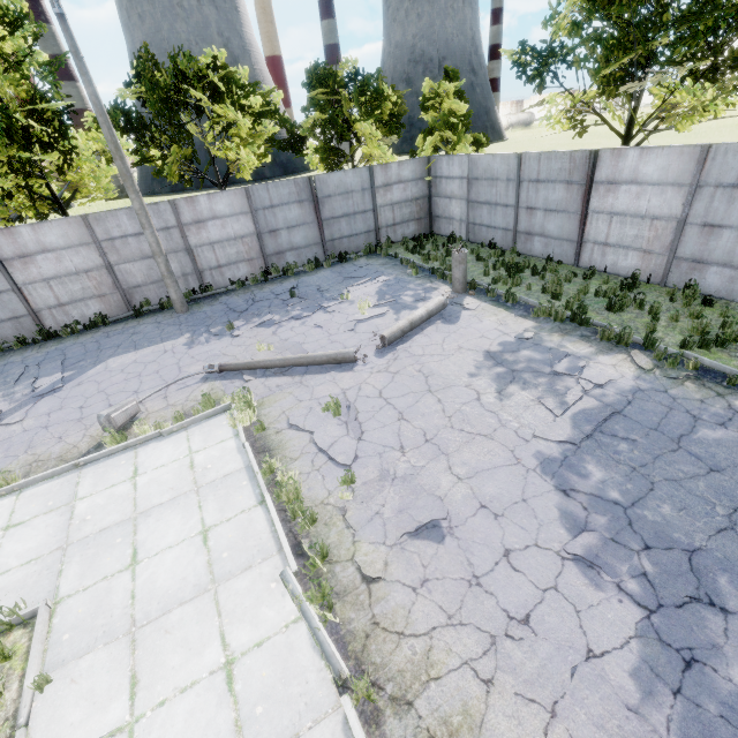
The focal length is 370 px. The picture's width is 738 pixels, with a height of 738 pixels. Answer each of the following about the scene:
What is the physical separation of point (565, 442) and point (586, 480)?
0.83m

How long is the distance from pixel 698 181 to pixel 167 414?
14673 millimetres

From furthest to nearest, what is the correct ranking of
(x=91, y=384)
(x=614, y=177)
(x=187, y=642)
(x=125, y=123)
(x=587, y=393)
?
(x=125, y=123), (x=614, y=177), (x=91, y=384), (x=587, y=393), (x=187, y=642)

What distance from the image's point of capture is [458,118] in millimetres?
17500

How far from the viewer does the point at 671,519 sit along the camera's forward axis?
506 cm

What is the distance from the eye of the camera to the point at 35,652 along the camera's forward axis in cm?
443

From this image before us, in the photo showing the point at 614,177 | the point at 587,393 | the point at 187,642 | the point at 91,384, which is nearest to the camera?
the point at 187,642

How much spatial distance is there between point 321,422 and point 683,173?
11.6 meters

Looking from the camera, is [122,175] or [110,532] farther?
[122,175]

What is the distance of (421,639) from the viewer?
4.21 m

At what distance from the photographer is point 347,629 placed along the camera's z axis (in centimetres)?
439

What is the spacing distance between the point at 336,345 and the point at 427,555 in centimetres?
658

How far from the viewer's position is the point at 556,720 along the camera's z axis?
11.6 ft

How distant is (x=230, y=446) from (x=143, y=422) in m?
2.61

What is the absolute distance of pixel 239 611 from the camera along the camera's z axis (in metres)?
4.70

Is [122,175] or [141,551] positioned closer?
[141,551]

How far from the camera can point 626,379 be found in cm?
770

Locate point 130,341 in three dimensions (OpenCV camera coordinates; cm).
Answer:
(-802, -91, 1242)

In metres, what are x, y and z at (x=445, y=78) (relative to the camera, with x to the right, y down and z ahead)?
(3.62, -13.70, 17.44)

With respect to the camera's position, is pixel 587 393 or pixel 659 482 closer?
pixel 659 482

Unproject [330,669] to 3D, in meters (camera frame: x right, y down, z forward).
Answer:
(-0.42, 3.27, 4.02)

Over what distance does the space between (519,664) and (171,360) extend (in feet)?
35.3

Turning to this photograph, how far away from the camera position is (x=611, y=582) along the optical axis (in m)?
4.48
